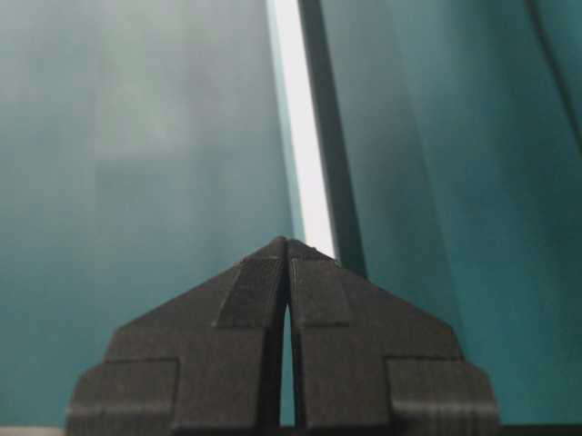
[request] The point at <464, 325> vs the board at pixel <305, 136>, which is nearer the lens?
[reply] The point at <464, 325>.
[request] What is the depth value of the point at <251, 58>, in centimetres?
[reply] 45.6 cm.
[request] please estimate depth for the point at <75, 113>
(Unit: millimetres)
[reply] 473 mm.
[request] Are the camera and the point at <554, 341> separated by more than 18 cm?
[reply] Yes.
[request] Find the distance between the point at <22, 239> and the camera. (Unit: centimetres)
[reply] 44.1 cm.
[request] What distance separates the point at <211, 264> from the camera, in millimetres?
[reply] 402 mm.
